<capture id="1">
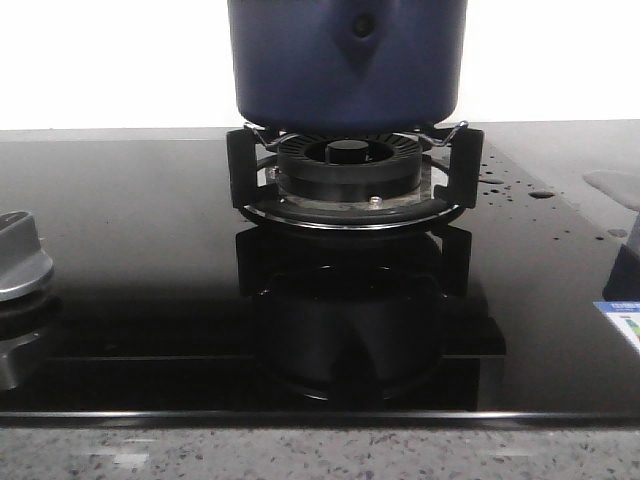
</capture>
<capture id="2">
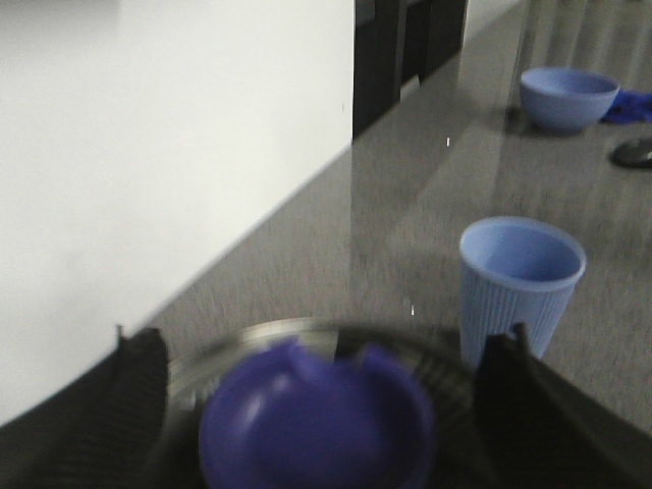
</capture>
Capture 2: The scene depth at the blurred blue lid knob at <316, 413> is 15.4 centimetres.
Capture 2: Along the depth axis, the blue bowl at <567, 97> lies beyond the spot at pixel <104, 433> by 68.4 centimetres.
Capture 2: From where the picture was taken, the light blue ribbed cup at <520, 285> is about 33.2 centimetres away.
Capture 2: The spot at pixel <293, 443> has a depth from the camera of 14.7 centimetres.
